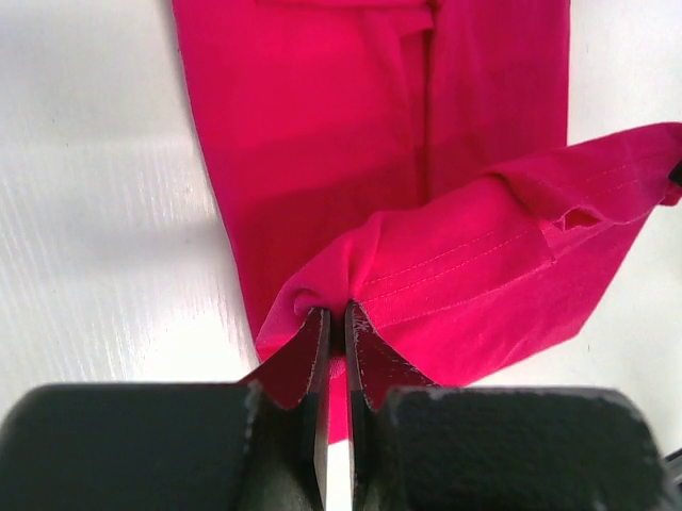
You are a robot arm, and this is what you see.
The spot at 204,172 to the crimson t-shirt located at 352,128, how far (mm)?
76 mm.
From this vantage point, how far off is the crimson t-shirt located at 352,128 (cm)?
21.2 cm.
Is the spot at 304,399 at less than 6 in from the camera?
Yes.
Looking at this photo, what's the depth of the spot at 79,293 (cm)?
18.2 cm.
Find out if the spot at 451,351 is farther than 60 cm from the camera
No.
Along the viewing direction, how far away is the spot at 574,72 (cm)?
27.6 cm.
